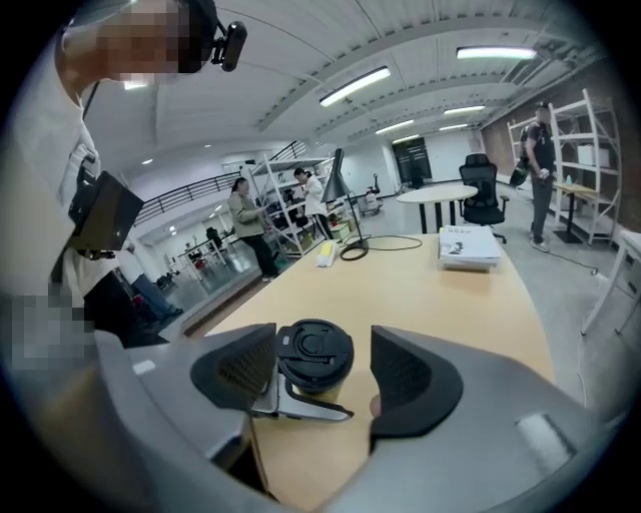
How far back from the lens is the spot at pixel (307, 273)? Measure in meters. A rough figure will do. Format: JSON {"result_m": 0.7}
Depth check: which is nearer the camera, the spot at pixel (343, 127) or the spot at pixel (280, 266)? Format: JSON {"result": "spot at pixel (280, 266)"}
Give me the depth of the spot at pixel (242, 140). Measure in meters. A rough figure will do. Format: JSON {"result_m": 2.3}
